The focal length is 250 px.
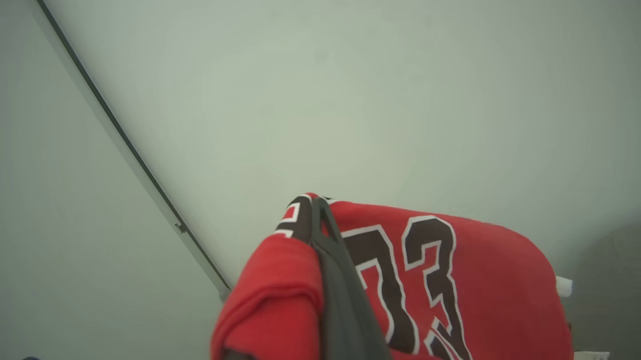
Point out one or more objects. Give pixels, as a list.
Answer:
- red cloth (450,280)

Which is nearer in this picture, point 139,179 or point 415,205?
point 415,205

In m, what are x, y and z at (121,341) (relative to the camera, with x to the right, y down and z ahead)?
(-0.460, 0.382, 0.550)

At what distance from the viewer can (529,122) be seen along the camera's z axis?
32.1 centimetres

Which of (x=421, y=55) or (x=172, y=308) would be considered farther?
(x=172, y=308)

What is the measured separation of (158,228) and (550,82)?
851 millimetres

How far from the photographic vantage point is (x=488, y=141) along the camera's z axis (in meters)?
0.352

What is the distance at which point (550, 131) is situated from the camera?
0.315 metres

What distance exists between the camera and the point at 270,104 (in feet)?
1.542

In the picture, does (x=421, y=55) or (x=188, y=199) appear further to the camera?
(x=188, y=199)

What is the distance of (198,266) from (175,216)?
0.168 m

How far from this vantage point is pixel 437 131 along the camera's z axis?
37.4 cm

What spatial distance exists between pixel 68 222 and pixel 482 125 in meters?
0.793

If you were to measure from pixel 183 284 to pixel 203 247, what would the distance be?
119mm

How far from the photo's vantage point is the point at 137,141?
641mm

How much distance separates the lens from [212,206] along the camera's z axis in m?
0.685

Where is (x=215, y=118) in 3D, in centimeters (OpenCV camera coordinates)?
(-22.5, -13.0, 53.6)

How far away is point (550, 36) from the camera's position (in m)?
0.274
